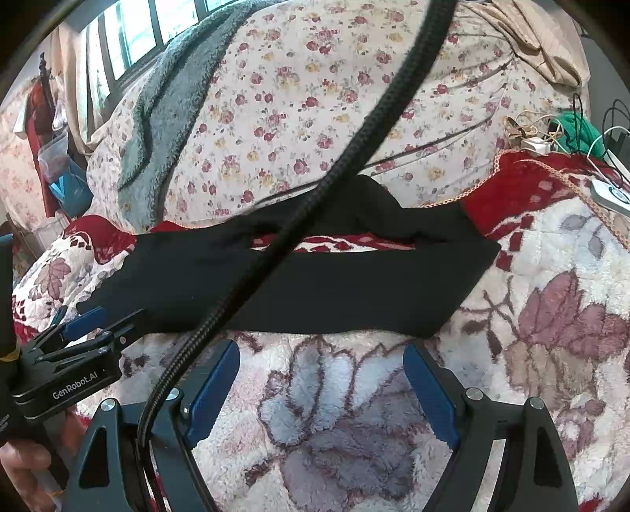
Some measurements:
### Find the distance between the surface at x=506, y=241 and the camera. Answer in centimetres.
23.2 centimetres

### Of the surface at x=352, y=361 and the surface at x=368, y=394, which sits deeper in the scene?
the surface at x=352, y=361

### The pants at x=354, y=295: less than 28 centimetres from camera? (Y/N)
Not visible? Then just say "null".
Y

